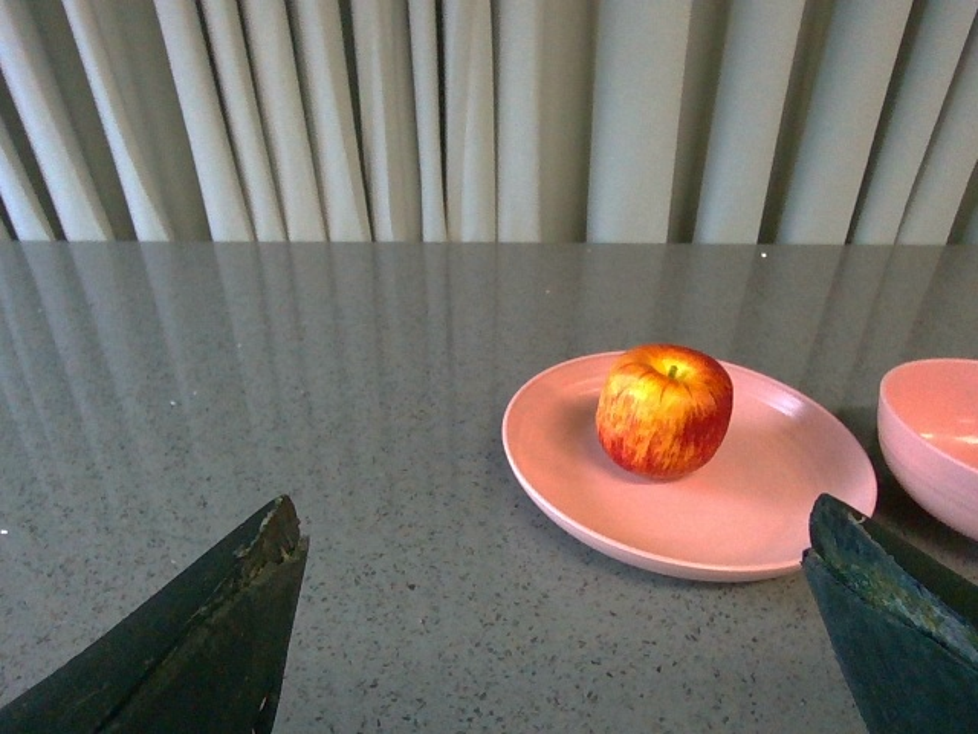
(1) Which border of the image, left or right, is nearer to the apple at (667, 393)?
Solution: right
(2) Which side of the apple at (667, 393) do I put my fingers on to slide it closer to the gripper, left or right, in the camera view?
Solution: right
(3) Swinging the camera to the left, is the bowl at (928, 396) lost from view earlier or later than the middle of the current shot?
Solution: earlier
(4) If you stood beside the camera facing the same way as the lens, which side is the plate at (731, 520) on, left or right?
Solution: right
